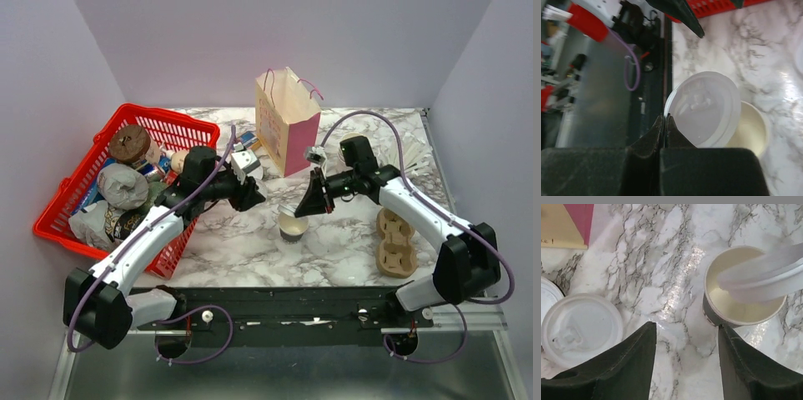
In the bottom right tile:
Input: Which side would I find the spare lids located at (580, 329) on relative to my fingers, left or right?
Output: left
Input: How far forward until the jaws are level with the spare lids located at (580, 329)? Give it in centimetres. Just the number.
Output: 8.9
